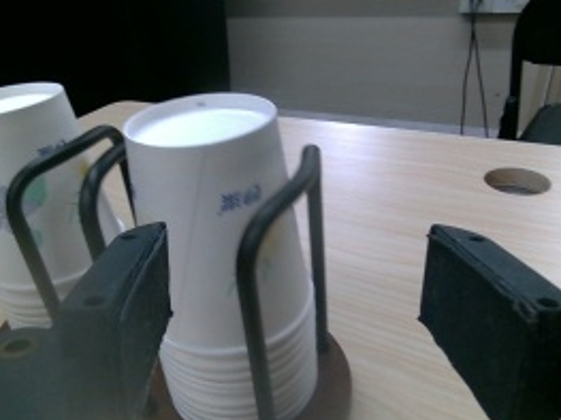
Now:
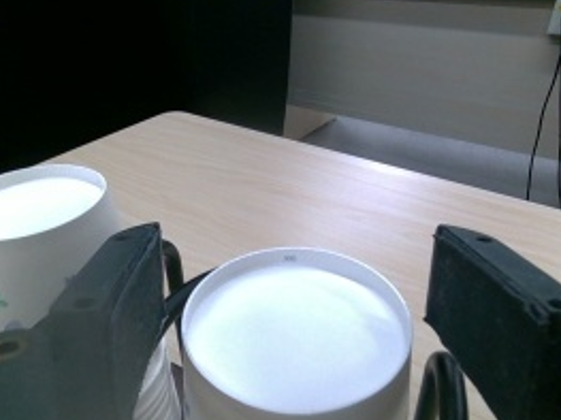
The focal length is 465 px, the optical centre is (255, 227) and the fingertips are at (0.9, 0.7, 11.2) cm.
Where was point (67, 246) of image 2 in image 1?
[38, 123]
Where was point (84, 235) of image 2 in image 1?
[50, 116]
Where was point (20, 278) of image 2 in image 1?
[3, 149]
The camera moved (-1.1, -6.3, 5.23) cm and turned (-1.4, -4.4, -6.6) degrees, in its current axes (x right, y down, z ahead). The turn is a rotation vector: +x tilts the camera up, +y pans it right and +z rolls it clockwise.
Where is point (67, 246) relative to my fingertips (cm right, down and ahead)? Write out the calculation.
Match in image 1: (38, 123)
Lens distortion: small
Corrected for the turn = (38, 123) rotated by (1.4, 4.4, 6.6) degrees = (92, 93)
Disparity in y = 93 − 246 = -153 px
Pixels from centre = 93 − 227 = -134 px
Depth = (focal length × move down − pixels from centre × move ahead) / disparity = (465 × (-6.3) − (-134) × 5.23) / (-153) = (-2929.5 − (-700.82)) / (-153) = -2228.68 / (-153) = 14.6 cm
Right of the camera = (x − centre x) × depth / focal length = (67 − 255) × 14.6 / 465 = -5.9 cm
Down from the camera = (y − centre y) × depth / focal length = (246 − 227) × 14.6 / 465 = 0.6 cm
From the fingertips = (right, down, depth) − fingertips = (-5.9, 0.6, 14.6) − (0.9, 0.7, 11.2) = (-6.8, -0.1, 3.4) cm
Would the fingertips close on that exact spot? no
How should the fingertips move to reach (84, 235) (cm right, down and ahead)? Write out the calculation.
Match in image 1: (50, 116)
Lens distortion: small
Corrected for the turn = (50, 116) rotated by (1.4, 4.4, 6.6) degrees = (104, 87)
Disparity in y = 87 − 235 = -148 px
Pixels from centre = 87 − 227 = -140 px
Depth = (focal length × move down − pixels from centre × move ahead) / disparity = (465 × (-6.3) − (-140) × 5.23) / (-148) = (-2929.5 − (-732.2)) / (-148) = -2197.3 / (-148) = 14.8 cm
Right of the camera = (x − centre x) × depth / focal length = (84 − 255) × 14.8 / 465 = -5.4 cm
Down from the camera = (y − centre y) × depth / focal length = (235 − 227) × 14.8 / 465 = 0.3 cm
From the fingertips = (right, down, depth) − fingertips = (-5.4, 0.3, 14.8) − (0.9, 0.7, 11.2) = (-6.3, -0.4, 3.6) cm
Would the fingertips close on that exact spot? no
